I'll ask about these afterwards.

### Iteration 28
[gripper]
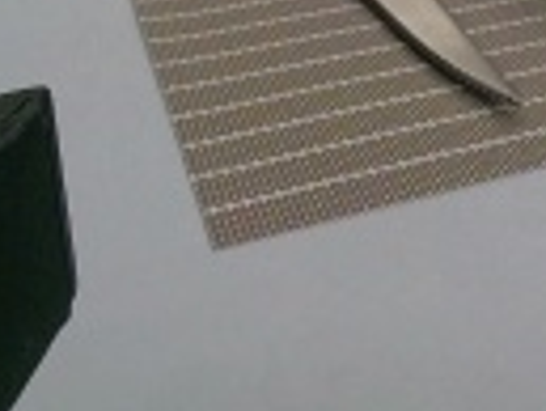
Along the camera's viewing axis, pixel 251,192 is 22 cm out.
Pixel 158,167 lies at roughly 23 cm from the camera.
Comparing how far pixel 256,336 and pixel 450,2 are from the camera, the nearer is pixel 256,336.

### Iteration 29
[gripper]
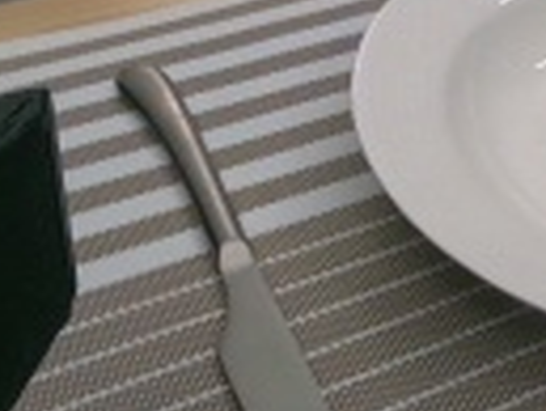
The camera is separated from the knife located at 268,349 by 27 cm.
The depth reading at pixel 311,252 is 29 cm.

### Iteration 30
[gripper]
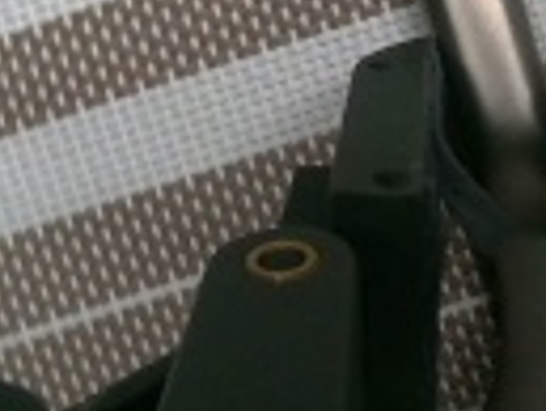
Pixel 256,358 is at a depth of 6 cm.
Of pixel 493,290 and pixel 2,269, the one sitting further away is pixel 2,269.

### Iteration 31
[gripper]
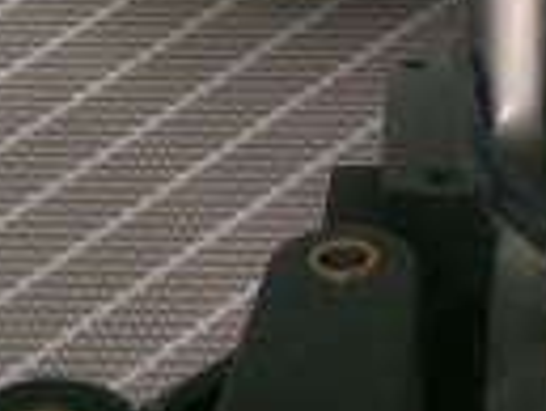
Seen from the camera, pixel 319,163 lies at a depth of 18 cm.
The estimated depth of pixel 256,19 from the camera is 19 cm.

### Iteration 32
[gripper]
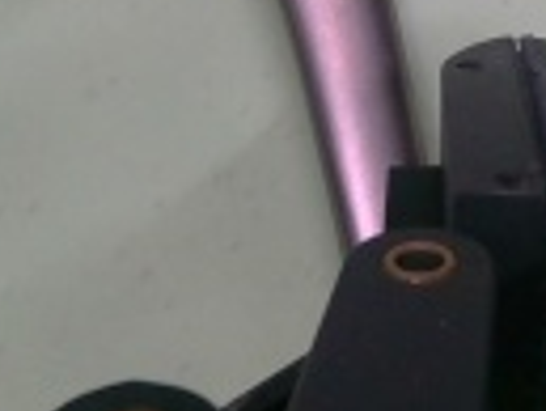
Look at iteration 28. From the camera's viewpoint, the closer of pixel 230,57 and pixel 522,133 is pixel 522,133.
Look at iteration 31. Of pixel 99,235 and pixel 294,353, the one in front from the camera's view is pixel 294,353.
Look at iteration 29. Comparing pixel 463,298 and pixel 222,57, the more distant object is pixel 222,57.
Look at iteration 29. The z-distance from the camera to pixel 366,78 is 30 cm.
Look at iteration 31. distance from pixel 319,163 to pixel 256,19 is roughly 3 cm
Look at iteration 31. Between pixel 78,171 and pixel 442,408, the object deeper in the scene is pixel 78,171.
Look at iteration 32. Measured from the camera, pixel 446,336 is 6 cm away.
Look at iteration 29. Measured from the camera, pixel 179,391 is 26 cm away.
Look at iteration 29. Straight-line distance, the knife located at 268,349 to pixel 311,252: 4 cm.
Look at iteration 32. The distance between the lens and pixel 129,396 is 6 cm.
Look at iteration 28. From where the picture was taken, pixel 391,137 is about 23 cm away.
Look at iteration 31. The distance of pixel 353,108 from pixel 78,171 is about 5 cm.
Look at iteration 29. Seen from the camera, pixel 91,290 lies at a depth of 29 cm.
